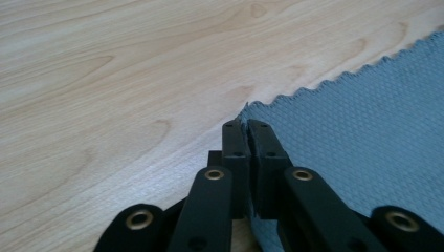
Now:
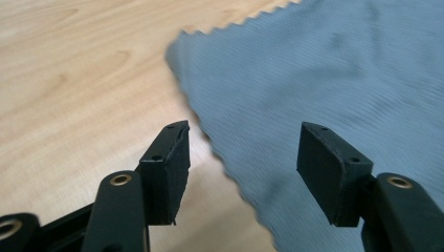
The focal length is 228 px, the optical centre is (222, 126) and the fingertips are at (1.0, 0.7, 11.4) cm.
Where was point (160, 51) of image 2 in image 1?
[208, 123]
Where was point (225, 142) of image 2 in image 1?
out of view
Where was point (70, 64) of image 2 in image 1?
[99, 136]
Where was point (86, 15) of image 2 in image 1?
[123, 64]
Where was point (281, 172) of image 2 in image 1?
out of view
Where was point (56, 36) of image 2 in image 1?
[86, 92]
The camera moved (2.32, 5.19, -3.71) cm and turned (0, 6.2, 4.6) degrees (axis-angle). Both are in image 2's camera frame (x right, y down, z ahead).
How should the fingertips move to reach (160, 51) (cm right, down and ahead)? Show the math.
Same point in image 1: (208, 123)
Lens distortion: small
Without the rotation = (208, 123) rotated by (0, -6.2, -4.6) degrees = (183, 125)
Shift in y = 125 - 51 = 74 px
Pixels from centre = 125 - 126 = -1 px
Depth = (focal length × move down - pixels from centre × move ahead) / shift = (228 × 5.19 - (-1) × (-3.71)) / 74 = (1183.32 - 3.71) / 74 = 1179.61 / 74 = 15.9 cm
Right of the camera = (x - centre x) × depth / focal length = (160 - 222) × 15.9 / 228 = -4.3 cm
Down from the camera = (y - centre y) × depth / focal length = (51 - 126) × 15.9 / 228 = -5.2 cm
Offset = (right, down, depth) - fingertips = (-4.3, -5.2, 15.9) - (1.0, 0.7, 11.4) = (-5.3, -5.9, 4.5) cm
Between the fingers? no
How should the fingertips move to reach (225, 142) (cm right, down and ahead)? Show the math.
Same point in image 1: out of view, so can't triangulate
Depth ≈ 12.7 cm
Right of the camera = (x - centre x) × depth / focal length = (225 - 222) × 12.7 / 228 = 0.2 cm
Down from the camera = (y - centre y) × depth / focal length = (142 - 126) × 12.7 / 228 = 0.9 cm
Offset = (right, down, depth) - fingertips = (0.2, 0.9, 12.7) - (1.0, 0.7, 11.4) = (-0.8, 0.2, 1.3) cm
Between the fingers? maybe
